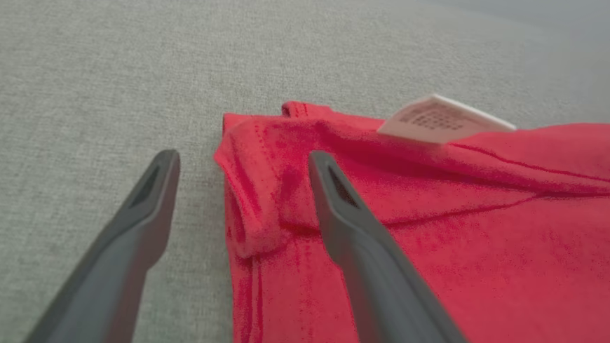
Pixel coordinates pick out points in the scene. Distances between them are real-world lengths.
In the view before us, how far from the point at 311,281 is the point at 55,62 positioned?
0.551ft

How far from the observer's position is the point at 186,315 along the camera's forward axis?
0.112 metres

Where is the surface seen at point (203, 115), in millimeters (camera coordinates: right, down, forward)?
(-49, -28, 164)

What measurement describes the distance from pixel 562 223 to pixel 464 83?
0.109 m

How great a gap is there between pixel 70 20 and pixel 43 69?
5.2cm

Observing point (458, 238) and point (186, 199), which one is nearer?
point (186, 199)

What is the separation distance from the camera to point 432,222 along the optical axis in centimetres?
15.9

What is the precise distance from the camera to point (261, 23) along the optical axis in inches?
9.39

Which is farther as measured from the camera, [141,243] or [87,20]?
[87,20]

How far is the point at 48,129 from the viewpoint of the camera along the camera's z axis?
13.7cm

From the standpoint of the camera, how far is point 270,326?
11.3cm

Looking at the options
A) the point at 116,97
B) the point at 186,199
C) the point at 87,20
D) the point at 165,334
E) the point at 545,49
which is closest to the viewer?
the point at 165,334

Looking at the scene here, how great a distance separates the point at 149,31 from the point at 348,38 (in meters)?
0.139

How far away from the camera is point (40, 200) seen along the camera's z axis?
11.8cm

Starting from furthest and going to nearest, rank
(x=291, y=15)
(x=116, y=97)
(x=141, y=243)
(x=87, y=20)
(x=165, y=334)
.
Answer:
(x=291, y=15) → (x=87, y=20) → (x=116, y=97) → (x=165, y=334) → (x=141, y=243)

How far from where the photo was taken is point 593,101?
0.273 m

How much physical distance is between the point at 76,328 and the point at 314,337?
0.247 ft

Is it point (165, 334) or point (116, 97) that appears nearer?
point (165, 334)

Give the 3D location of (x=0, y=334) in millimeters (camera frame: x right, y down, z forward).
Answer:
(-91, 50, 94)

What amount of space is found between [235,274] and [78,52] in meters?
0.152

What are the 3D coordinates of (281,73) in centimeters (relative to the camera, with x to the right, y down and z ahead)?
(-1.3, -5.9, 20.2)

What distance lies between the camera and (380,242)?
74 mm

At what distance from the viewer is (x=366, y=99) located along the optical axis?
0.205 meters
